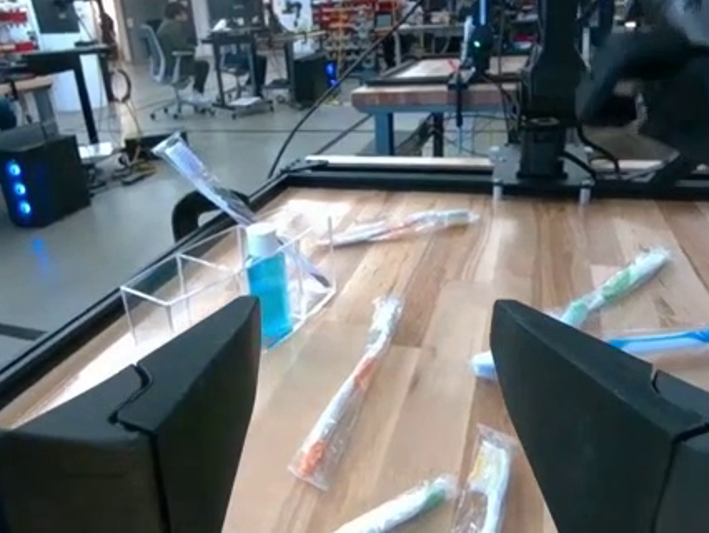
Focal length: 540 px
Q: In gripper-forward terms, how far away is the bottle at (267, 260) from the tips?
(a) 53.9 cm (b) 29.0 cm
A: (b)
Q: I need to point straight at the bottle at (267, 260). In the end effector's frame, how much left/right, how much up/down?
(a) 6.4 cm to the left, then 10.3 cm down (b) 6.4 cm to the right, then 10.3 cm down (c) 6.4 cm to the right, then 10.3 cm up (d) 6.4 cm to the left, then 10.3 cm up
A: (a)
